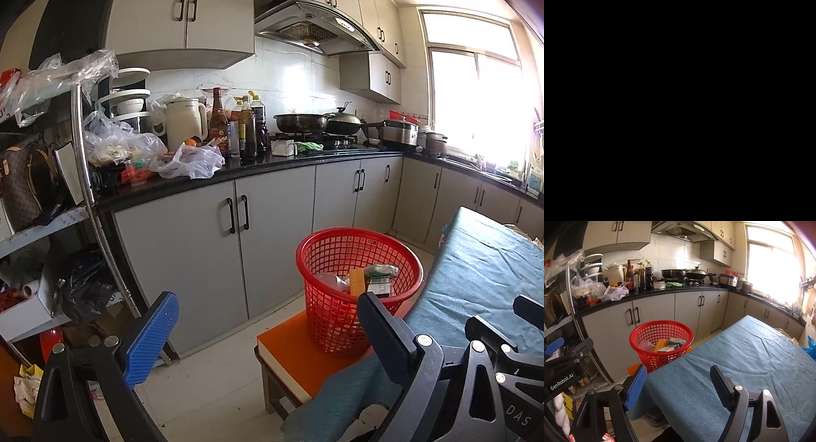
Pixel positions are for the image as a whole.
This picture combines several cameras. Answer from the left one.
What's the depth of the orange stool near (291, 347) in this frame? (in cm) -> 35.9 cm
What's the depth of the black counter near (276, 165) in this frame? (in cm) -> 77.0 cm
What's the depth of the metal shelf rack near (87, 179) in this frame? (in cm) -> 41.6 cm
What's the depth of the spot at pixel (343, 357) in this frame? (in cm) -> 32.3 cm
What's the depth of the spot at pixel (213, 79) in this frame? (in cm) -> 98.7 cm
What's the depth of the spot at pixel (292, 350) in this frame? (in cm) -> 35.2 cm
